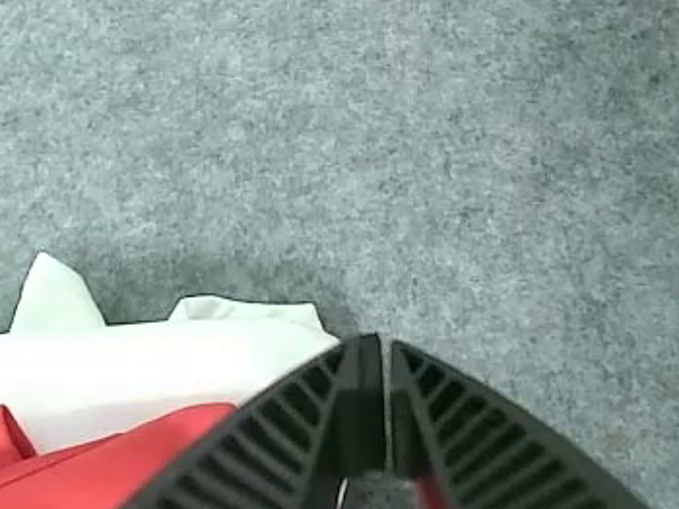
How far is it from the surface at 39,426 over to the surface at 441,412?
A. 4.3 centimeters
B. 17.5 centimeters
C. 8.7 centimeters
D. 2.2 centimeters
B

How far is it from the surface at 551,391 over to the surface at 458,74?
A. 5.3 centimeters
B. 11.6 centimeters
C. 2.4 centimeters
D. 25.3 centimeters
B

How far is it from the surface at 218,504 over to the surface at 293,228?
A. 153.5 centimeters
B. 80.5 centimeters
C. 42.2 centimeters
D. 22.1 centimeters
D

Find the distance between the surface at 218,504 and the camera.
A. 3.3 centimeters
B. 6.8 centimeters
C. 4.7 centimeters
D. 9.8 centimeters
D

